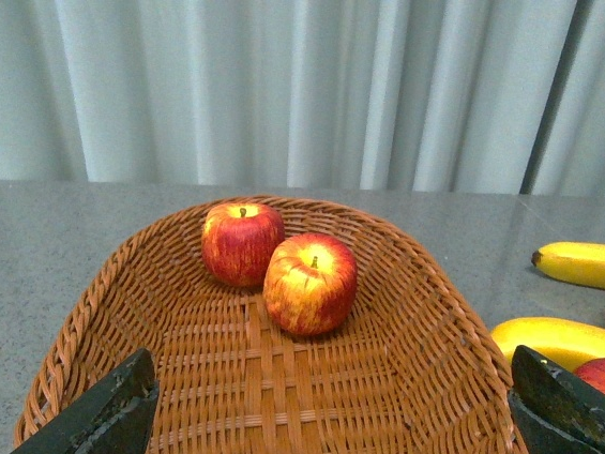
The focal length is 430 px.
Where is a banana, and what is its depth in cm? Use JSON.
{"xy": [592, 265], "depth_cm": 39.8}
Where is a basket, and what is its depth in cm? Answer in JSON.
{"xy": [380, 414], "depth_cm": 25.7}
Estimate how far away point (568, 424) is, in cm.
7.9
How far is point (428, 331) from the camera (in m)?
0.277
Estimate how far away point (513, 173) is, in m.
0.628
